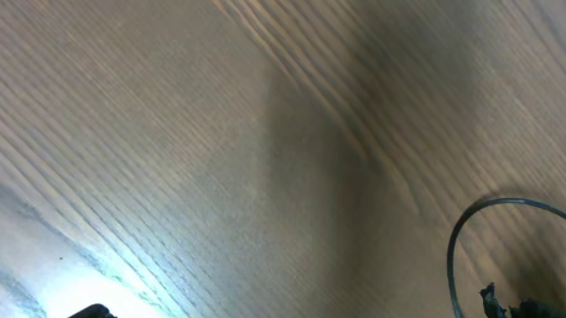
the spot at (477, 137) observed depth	13.1 inches.
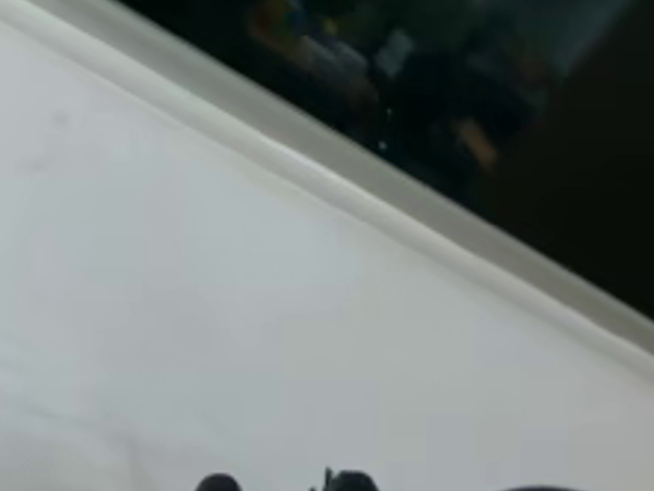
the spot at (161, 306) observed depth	23.0 inches.
